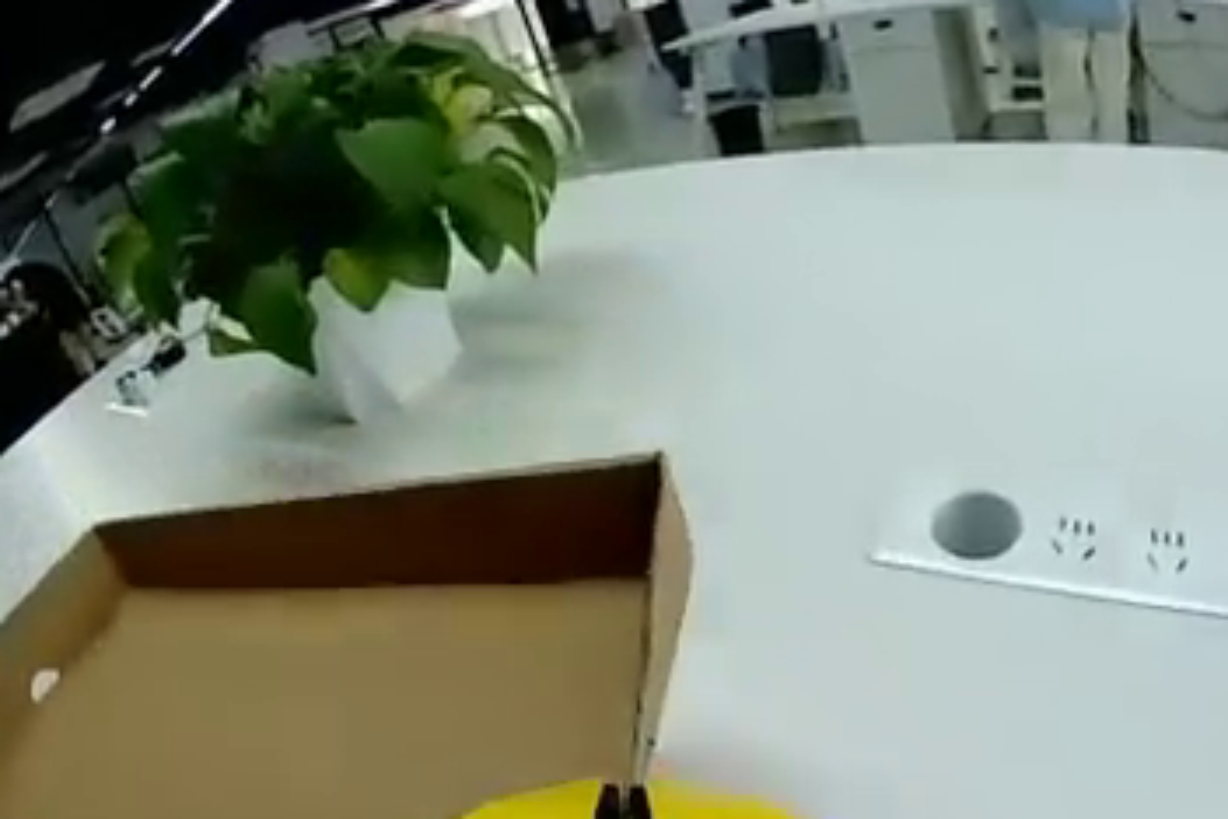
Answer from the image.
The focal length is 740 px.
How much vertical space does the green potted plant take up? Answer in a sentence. Its top is 25.6 centimetres up.
